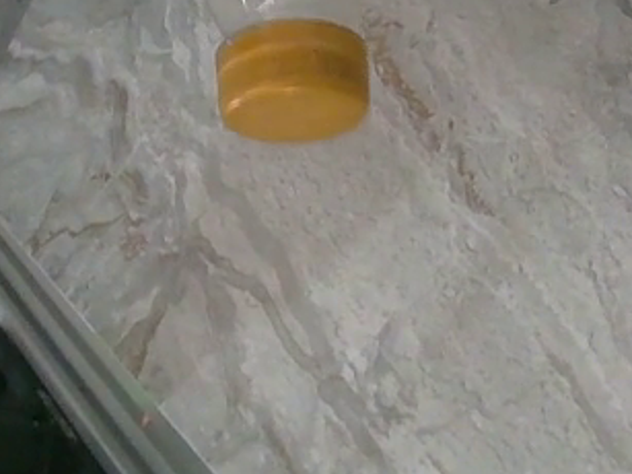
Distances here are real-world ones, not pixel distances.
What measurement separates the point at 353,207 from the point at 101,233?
17.7 cm

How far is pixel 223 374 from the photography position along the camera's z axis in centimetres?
38.4

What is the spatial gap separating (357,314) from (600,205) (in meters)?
0.109

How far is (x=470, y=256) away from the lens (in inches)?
12.59

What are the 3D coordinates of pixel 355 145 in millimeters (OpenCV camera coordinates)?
(18, -42, 367)

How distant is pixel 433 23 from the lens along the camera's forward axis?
1.167 ft

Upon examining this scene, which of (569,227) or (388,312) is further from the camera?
(388,312)

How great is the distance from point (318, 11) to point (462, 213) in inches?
5.60

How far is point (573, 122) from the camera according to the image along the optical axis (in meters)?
0.307

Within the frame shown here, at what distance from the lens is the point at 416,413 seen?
32.0 cm

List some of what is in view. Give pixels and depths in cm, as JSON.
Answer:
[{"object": "rail", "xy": [126, 425], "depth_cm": 41.8}]

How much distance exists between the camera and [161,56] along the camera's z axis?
46.9cm

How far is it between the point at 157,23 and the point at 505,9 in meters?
0.229

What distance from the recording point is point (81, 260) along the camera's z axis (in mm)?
471

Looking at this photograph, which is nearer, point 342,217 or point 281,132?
point 281,132

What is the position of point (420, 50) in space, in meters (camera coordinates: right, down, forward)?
(0.046, -0.083, 0.357)

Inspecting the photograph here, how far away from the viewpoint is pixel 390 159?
0.353 m

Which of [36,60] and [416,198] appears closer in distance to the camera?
[416,198]
